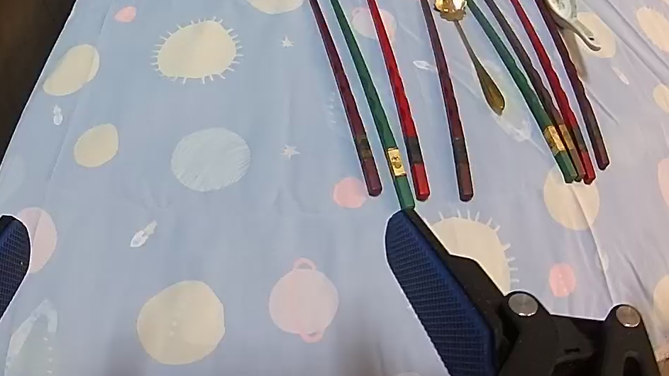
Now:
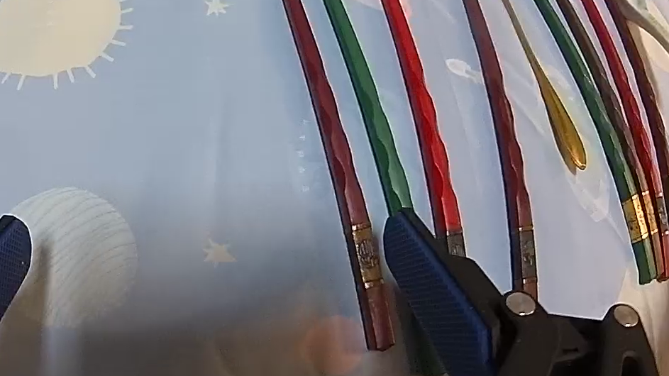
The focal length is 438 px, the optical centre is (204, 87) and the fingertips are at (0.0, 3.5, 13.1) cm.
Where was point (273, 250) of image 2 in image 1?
[317, 149]
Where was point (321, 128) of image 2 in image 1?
[341, 95]
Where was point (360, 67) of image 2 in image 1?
[362, 67]
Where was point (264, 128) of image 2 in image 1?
[312, 96]
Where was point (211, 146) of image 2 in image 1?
[285, 106]
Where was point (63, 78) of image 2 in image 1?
[207, 79]
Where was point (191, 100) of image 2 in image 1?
[275, 86]
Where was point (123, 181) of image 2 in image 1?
[241, 125]
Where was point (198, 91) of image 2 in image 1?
[278, 82]
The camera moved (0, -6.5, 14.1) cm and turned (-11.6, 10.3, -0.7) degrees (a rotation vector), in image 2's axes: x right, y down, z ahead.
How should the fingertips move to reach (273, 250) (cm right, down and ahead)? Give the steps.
Same point in image 1: (317, 149)
Lens distortion: small
With the camera's turn undone = (317, 149) rotated by (11.6, -10.3, 0.7) degrees = (235, 60)
Shift in y = 60 - 250 = -190 px
Pixels from centre = 60 - 87 = -27 px
Depth = (focal length * move down - pixels from centre * move ahead) / shift = (438 * (-6.5) - (-27) * 14.1) / (-190) = (-2847 - (-380.7)) / (-190) = -2466.3 / (-190) = 13.0 cm
Right of the camera ≈ 2.2 cm
Down from the camera ≈ 5.1 cm
Offset = (right, down, depth) - fingertips = (2.2, 5.1, 13.0) - (0.0, 3.5, 13.1) = (2.2, 1.6, -0.1) cm
Would closing now pinch that exact spot? maybe
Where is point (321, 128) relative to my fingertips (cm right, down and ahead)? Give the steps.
Same point in image 1: (341, 95)
Lens distortion: small
With the camera's turn undone = (341, 95) rotated by (11.6, -10.3, 0.7) degrees = (260, 8)
Shift in y = 8 - 128 = -120 px
Pixels from centre = 8 - 87 = -79 px
Depth = (focal length * move down - pixels from centre * move ahead) / shift = (438 * (-6.5) - (-79) * 14.1) / (-120) = (-2847 - (-1113.9)) / (-120) = -1733.1 / (-120) = 14.4 cm
Right of the camera = (x - centre x) * depth / focal length = (321 - 204) * 14.4 / 438 = 3.8 cm
Down from the camera = (y - centre y) * depth / focal length = (128 - 87) * 14.4 / 438 = 1.3 cm
Offset = (right, down, depth) - fingertips = (3.8, 1.3, 14.4) - (0.0, 3.5, 13.1) = (3.8, -2.2, 1.3) cm
Would closing now pinch that exact spot? no
